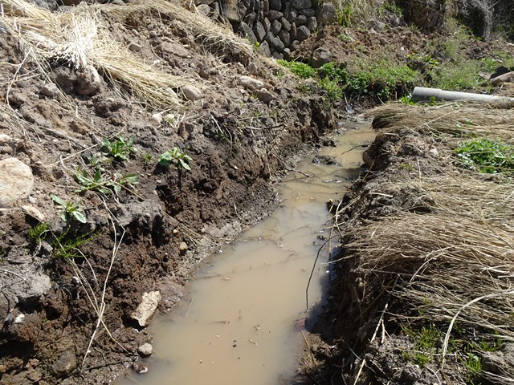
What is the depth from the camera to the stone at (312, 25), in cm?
993.8
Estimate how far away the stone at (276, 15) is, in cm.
910.9
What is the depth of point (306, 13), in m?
9.867
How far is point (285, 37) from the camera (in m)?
9.402
